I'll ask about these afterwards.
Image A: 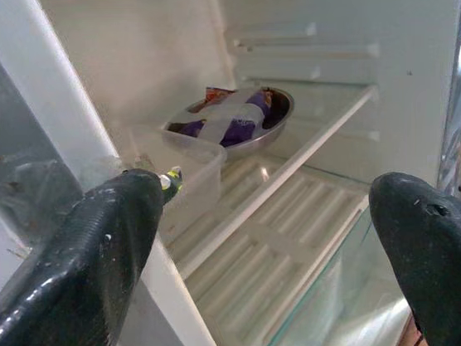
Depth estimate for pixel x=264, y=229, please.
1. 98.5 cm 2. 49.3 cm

2. 49.3 cm

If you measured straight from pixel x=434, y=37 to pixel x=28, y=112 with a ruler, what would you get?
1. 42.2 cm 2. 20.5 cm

1. 42.2 cm

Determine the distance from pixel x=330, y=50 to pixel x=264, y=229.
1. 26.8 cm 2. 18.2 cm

1. 26.8 cm

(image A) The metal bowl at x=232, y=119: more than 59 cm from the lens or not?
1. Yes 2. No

2. No

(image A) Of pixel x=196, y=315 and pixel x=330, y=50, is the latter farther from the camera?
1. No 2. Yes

2. Yes

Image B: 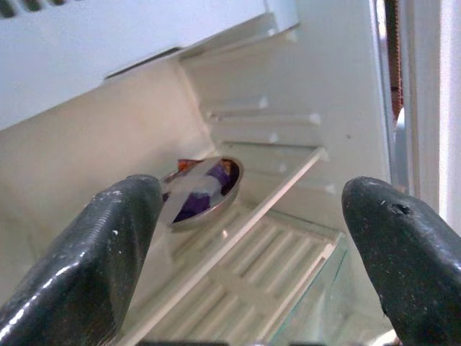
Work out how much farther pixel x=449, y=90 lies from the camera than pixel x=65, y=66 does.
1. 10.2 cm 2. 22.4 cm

1. 10.2 cm

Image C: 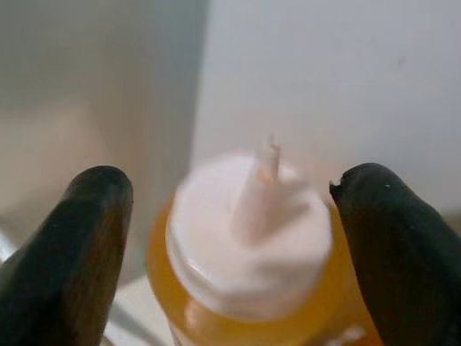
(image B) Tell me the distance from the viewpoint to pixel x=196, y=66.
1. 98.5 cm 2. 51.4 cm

2. 51.4 cm

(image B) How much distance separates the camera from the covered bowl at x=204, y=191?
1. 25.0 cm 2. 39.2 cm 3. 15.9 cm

2. 39.2 cm

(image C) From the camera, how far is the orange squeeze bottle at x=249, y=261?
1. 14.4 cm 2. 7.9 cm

2. 7.9 cm

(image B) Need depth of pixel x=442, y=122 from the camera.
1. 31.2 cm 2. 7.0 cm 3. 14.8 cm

1. 31.2 cm

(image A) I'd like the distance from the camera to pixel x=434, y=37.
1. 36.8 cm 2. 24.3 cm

1. 36.8 cm

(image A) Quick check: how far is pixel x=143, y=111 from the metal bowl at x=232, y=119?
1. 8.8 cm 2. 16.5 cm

2. 16.5 cm

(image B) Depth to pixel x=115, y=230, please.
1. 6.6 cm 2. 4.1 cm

1. 6.6 cm

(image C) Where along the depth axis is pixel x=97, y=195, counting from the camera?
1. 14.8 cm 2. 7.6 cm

2. 7.6 cm

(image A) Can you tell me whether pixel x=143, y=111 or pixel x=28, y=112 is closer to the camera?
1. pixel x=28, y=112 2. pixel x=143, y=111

1. pixel x=28, y=112

